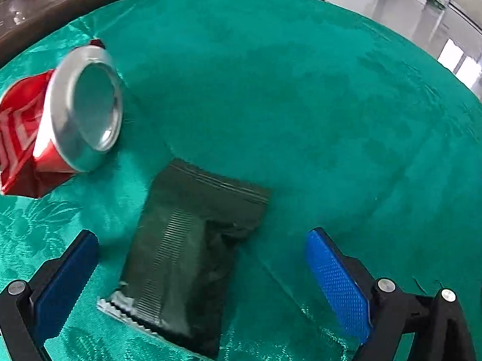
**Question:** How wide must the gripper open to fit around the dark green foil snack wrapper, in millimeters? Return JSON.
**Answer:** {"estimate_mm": 44}

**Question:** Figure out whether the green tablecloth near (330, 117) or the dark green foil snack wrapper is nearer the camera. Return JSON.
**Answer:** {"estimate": "dark green foil snack wrapper"}

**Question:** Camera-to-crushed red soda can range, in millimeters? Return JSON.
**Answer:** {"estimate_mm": 94}

